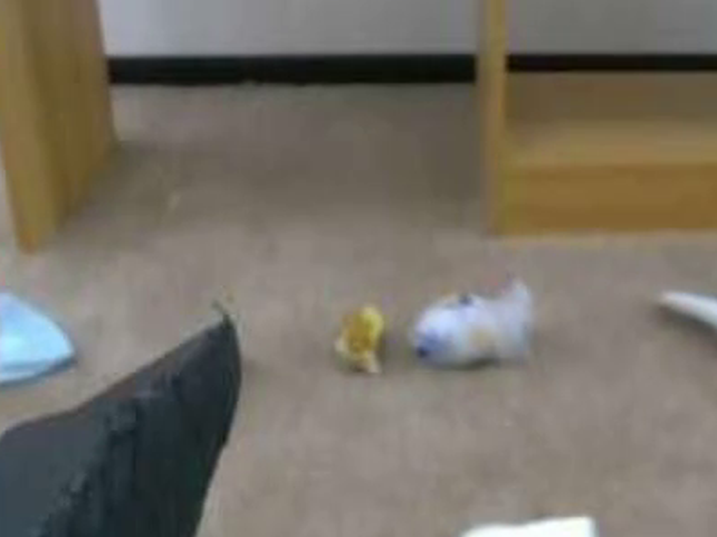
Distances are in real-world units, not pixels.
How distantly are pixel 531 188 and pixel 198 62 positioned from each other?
0.903 meters

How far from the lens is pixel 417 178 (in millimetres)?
1508

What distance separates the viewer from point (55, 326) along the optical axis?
1.154 metres

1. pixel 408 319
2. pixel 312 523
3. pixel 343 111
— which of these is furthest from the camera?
pixel 343 111

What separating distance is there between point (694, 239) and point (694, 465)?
1.549 feet

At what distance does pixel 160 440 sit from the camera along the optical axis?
99 millimetres

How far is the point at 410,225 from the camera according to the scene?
4.498ft

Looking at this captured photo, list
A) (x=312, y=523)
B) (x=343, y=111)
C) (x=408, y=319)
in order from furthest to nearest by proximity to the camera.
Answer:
(x=343, y=111), (x=408, y=319), (x=312, y=523)

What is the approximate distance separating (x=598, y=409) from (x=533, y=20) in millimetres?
1034

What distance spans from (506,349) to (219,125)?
882 millimetres

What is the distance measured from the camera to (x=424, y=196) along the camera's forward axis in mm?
1452

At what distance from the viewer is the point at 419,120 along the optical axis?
1.726 metres

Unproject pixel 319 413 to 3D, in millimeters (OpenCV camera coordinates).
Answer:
(-40, 124, 1003)

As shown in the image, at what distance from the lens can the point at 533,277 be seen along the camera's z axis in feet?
3.974

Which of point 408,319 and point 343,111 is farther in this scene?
point 343,111

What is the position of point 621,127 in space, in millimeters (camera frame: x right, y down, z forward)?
(425, -173, 1368)

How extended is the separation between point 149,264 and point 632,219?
708mm

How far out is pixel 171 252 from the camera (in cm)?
134.3

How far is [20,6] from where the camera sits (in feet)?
4.453

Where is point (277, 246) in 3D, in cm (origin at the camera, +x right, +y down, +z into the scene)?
(-11.2, -2.2, 133.2)

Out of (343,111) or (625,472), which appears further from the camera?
(343,111)

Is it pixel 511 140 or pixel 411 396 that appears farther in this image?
pixel 511 140

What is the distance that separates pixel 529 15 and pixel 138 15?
2.635 ft
